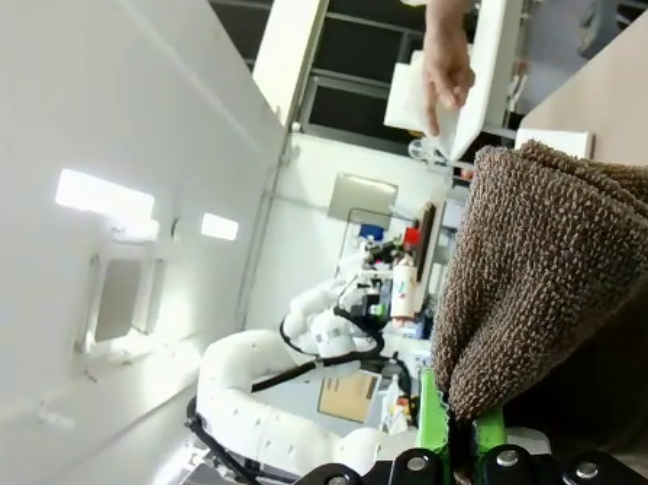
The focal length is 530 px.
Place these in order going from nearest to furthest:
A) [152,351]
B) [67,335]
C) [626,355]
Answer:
[626,355] → [67,335] → [152,351]

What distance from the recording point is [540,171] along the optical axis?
0.325 feet

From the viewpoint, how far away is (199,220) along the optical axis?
4.255 m

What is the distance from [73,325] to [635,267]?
2897 mm

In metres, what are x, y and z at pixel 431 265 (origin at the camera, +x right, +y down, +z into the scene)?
(0.485, 0.105, 2.363)

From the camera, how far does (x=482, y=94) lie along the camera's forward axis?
1.832 meters

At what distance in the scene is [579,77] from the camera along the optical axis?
0.756 meters

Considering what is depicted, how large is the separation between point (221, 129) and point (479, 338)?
4394 millimetres

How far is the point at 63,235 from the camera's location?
237.9 centimetres

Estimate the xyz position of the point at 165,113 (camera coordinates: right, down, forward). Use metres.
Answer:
(-1.027, -0.830, 3.258)

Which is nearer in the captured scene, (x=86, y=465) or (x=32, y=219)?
(x=32, y=219)

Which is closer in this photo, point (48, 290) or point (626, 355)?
point (626, 355)

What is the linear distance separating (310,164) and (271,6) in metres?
1.969

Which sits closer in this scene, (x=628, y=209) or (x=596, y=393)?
(x=628, y=209)

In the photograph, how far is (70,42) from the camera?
6.785ft

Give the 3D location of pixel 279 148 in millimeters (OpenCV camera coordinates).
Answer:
(-551, -1139, 6327)

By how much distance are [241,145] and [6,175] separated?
10.399 feet

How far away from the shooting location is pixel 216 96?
4067 mm

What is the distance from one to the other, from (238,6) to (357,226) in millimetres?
3016

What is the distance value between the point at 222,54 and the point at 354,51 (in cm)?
274.8

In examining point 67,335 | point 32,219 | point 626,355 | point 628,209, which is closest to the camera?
point 628,209

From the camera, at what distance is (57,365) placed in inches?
96.78

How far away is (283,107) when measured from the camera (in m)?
5.860
